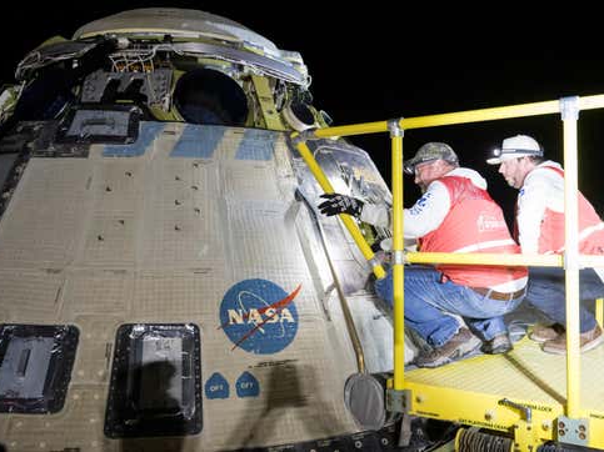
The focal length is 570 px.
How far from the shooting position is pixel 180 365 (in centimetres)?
317

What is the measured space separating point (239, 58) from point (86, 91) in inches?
49.5

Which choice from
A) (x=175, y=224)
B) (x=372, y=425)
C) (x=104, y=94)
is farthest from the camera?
(x=104, y=94)

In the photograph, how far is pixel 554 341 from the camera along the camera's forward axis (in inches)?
135

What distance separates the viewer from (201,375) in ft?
10.3

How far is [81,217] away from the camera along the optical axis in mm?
3777

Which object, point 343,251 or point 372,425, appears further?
point 343,251

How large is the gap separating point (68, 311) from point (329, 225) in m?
1.91

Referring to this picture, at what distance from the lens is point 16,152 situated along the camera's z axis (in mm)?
4275

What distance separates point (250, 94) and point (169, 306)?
2.37 m

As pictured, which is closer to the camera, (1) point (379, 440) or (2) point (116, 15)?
(1) point (379, 440)

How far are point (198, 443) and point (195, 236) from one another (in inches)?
52.1

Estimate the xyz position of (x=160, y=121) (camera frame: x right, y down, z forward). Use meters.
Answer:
(-1.07, -0.79, 4.39)

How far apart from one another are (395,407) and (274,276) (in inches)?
46.9

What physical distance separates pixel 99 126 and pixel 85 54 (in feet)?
2.64

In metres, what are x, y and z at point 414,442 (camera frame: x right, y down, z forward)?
(0.63, 1.21, 3.18)

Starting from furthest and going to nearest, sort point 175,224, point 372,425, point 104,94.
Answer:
1. point 104,94
2. point 175,224
3. point 372,425

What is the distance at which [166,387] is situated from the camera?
309 centimetres

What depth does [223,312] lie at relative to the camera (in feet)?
11.2

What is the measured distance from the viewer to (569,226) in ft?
7.70

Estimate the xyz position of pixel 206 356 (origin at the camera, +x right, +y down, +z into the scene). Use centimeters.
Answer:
(-53, 73, 322)

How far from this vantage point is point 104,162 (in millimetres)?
4108

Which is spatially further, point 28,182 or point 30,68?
point 30,68
